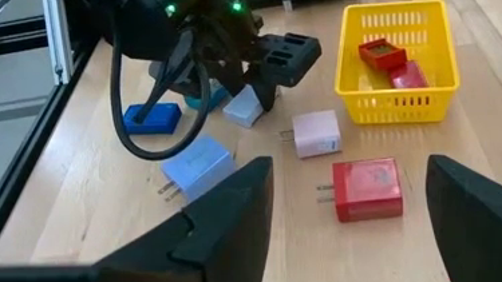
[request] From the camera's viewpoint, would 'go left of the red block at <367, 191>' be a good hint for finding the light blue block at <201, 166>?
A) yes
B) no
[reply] A
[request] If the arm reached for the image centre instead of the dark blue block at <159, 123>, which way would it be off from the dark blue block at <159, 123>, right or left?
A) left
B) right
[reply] B
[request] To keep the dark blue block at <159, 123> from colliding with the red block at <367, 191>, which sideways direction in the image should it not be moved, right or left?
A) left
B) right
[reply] B
